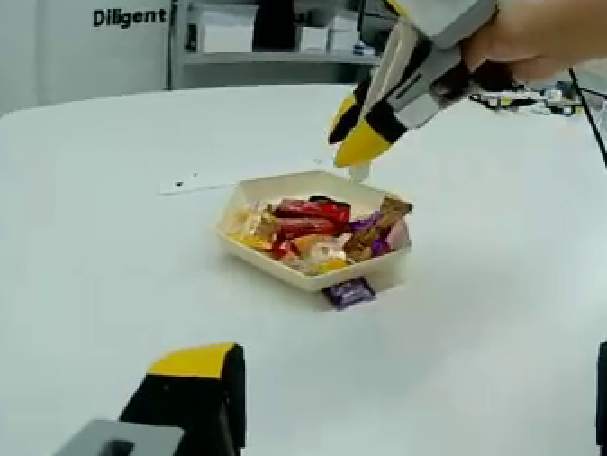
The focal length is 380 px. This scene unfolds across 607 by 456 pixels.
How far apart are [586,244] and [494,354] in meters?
0.28

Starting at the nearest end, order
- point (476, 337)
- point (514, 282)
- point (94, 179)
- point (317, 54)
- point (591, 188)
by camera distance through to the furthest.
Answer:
point (476, 337)
point (514, 282)
point (94, 179)
point (591, 188)
point (317, 54)

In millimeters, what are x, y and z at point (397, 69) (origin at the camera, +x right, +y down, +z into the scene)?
(70, -125, 275)

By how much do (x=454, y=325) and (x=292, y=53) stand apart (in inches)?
88.06

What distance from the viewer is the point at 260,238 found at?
15.19 inches

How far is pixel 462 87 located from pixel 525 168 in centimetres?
51.6

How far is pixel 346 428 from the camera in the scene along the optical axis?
0.24 metres

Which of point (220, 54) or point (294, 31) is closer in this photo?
point (220, 54)

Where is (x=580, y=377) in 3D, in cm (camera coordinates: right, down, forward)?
(22.5, 14.1, 24.7)

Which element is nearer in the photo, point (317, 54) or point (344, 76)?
point (317, 54)

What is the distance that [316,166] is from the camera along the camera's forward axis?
1.979ft

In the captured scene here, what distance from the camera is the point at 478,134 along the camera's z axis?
83.9 cm

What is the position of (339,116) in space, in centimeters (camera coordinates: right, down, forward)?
(3.1, -10.2, 33.9)

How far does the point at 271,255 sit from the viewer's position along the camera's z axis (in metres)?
0.38

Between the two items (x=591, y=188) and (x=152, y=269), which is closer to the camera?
(x=152, y=269)

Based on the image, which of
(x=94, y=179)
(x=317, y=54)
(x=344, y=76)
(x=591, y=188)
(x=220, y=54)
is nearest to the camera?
(x=94, y=179)

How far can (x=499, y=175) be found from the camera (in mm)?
619

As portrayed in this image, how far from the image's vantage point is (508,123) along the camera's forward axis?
0.97 metres

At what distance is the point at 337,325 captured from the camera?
32.1cm

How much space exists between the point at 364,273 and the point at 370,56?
2413 millimetres

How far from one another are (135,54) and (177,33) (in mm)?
612

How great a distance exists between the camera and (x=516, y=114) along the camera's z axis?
43.31 inches

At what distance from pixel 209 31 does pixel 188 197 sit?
1.81 m
